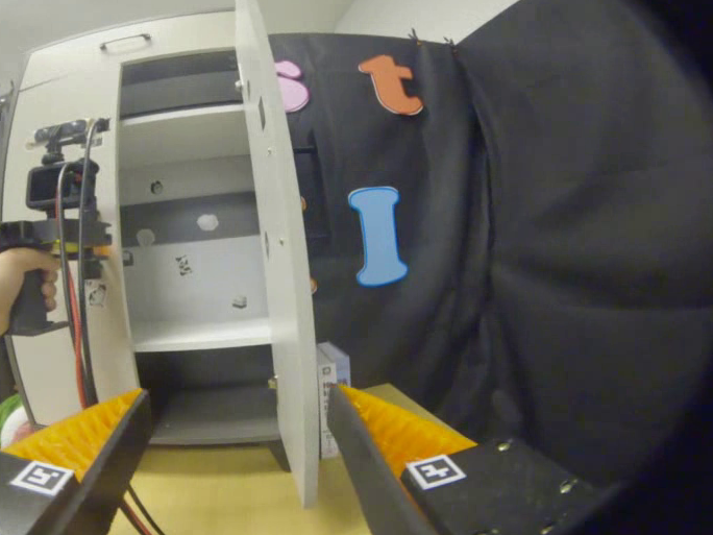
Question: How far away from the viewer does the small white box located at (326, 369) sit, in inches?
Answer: 22 inches

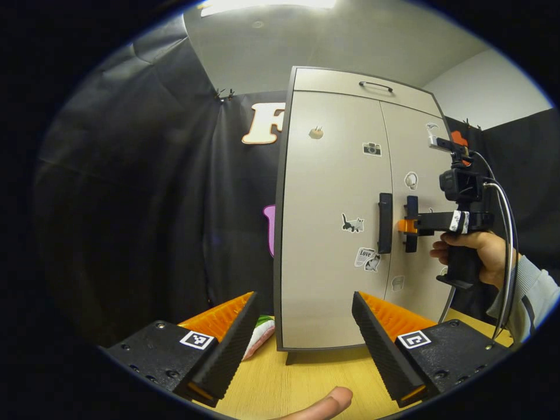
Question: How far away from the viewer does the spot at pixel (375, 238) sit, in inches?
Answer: 15 inches

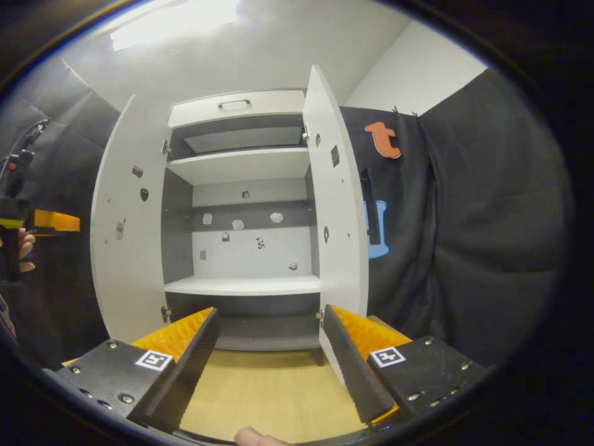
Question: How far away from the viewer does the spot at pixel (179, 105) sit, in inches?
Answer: 21 inches

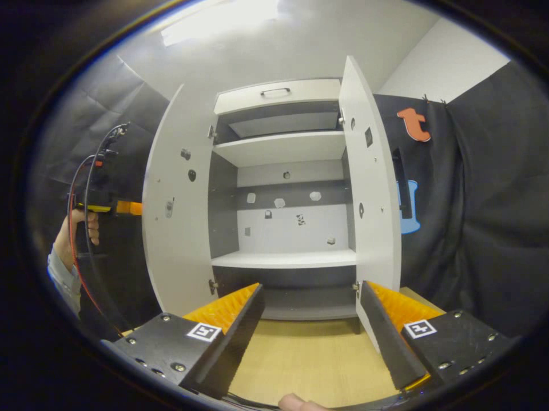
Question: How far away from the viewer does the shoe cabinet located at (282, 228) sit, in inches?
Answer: 32 inches

